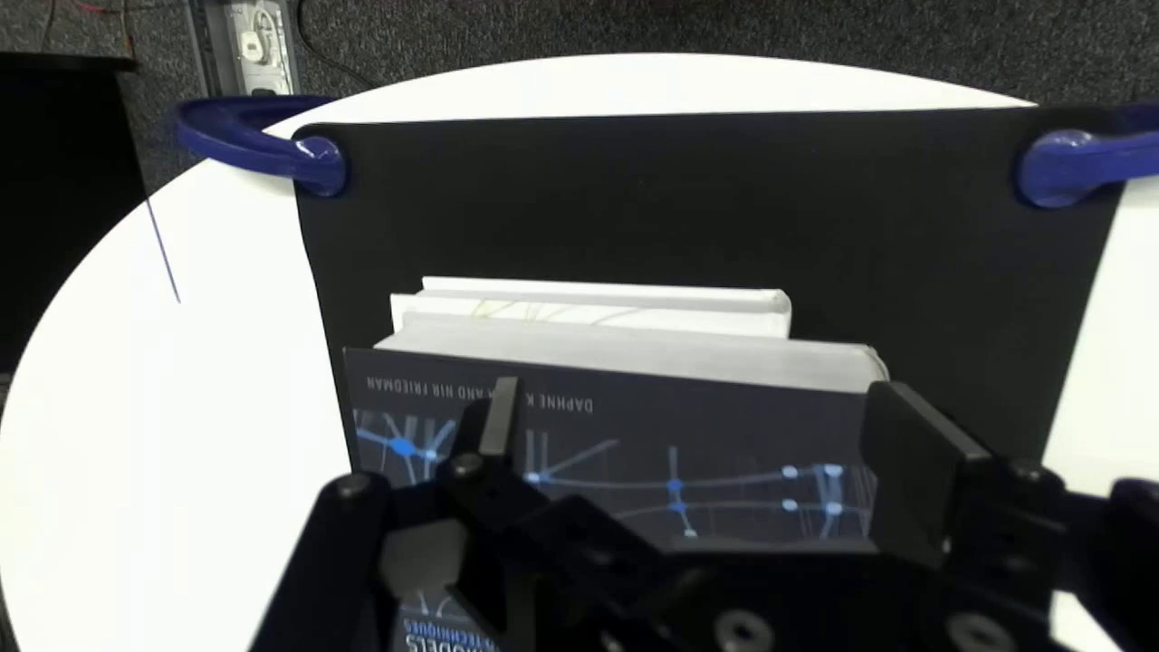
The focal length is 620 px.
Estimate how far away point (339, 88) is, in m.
1.09
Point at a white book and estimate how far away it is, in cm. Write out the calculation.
Location: (597, 313)
Endpoints: (391, 303), (791, 311)
Span in pixels = sqrt((791 - 391)^2 + (311 - 303)^2) = 400 px
Real span ≈ 19.8 cm
Depth = focal length * real span / span in pixels = 620 * 19.8 / 400 = 30.7 cm
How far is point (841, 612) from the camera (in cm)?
7.6
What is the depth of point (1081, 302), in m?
0.25
